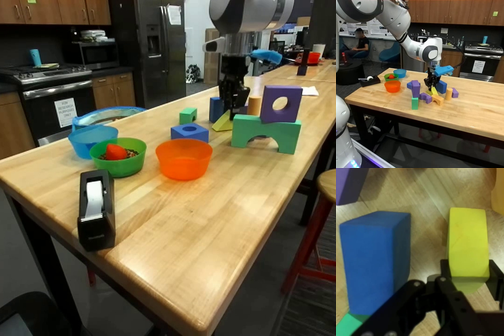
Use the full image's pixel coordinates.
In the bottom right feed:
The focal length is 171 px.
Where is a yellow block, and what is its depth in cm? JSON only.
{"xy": [468, 237], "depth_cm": 16.4}
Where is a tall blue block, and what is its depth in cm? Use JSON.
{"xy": [368, 261], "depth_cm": 12.4}
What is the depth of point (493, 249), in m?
0.198
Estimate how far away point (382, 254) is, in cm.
12.2
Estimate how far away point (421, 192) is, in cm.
18.0
